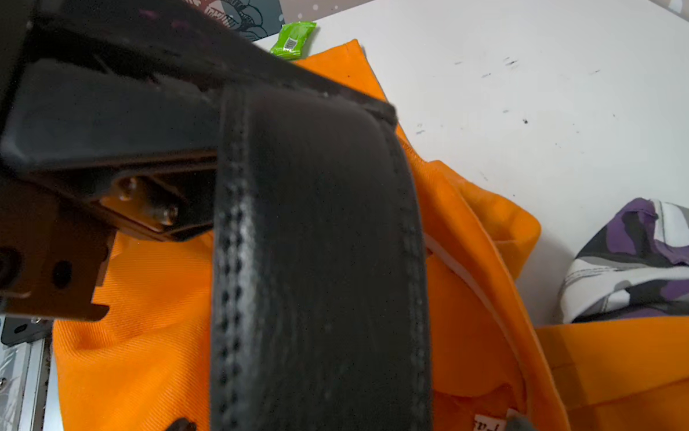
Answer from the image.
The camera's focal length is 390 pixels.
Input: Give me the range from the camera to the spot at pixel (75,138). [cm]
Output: 7.6 centimetres
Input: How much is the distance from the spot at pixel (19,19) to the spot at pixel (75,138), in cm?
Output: 2.7 centimetres
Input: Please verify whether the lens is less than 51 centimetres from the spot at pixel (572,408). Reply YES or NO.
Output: YES
